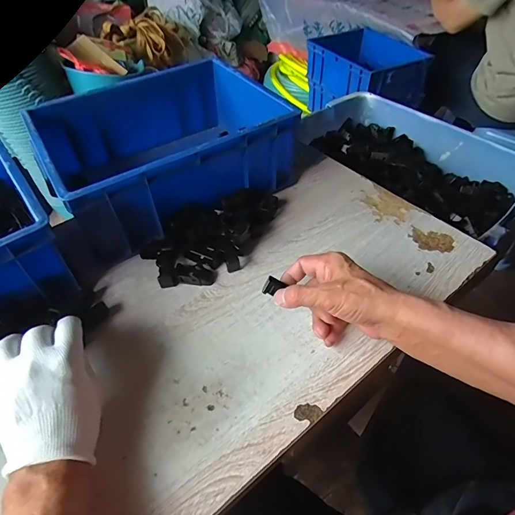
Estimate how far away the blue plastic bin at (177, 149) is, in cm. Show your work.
Edge pixels: (57, 196), (293, 106)
Physical size ≈ 40.0 cm
Size in pixels = √((293 - 57)² + (196 - 106)²) = 253 px
Focal length ≈ 370 px
Distance from the camera = focal length × physical size / size in pixels = 370 × 40.0 / 253 = 58.5 cm
